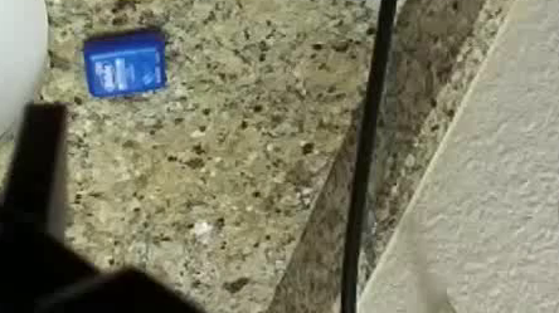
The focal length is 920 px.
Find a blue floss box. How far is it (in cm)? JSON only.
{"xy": [124, 58], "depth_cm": 58.7}
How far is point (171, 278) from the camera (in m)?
0.752
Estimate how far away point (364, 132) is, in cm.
51.2
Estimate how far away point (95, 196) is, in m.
0.684
